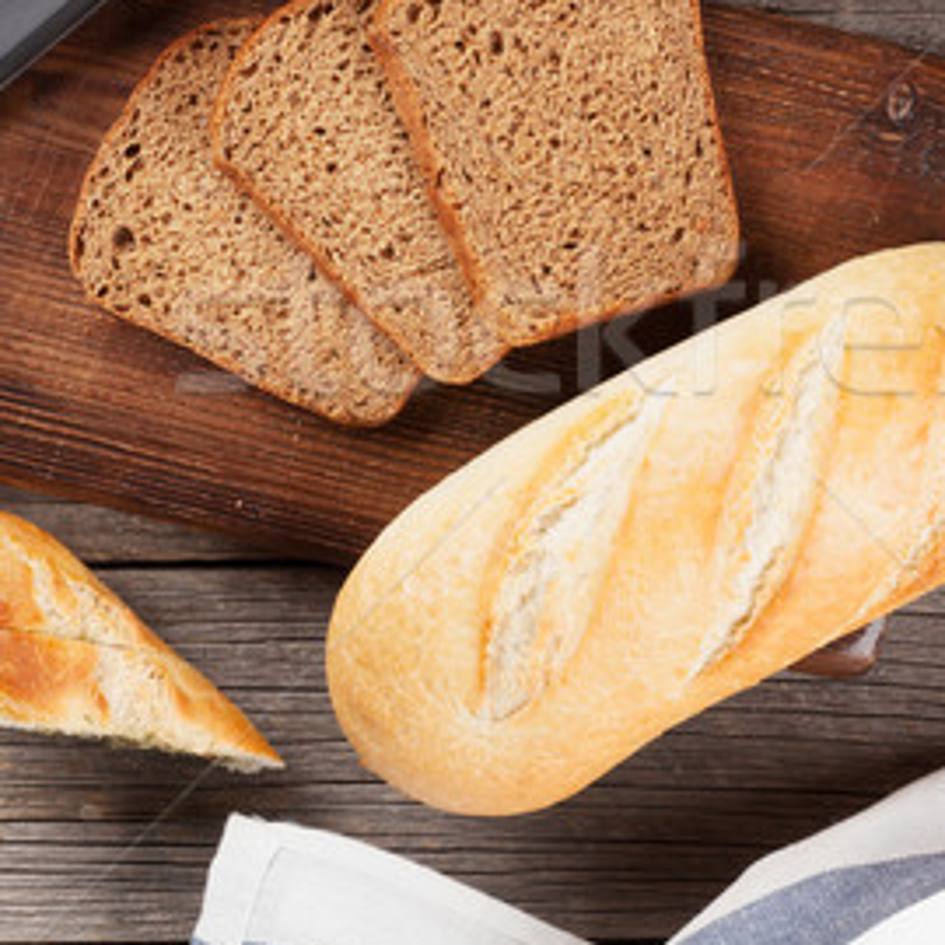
Question: For this image, determine the depth of the crusty bread roll seen at (701,526). In cm, please. Leave out the unit.
Answer: 56.1

Question: How far off is the dark wood cutting board seen at (327,477) from whoever took this picture (cm)? Leave out the unit.
Answer: 62.2

Question: Checking: how far is the bread slice seen at (351,166) from my camera right now (cm)? Leave out the unit.
Answer: 62.0

Question: Estimate the true distance between the bread slice seen at (351,166) and the dark wood cutting board seen at (327,477). In cm, please. Leave out the unit.
Answer: 8.4

Question: Estimate the distance between the camera and the surface at (897,568). In cm, please. Leave out the unit.
Answer: 57.4

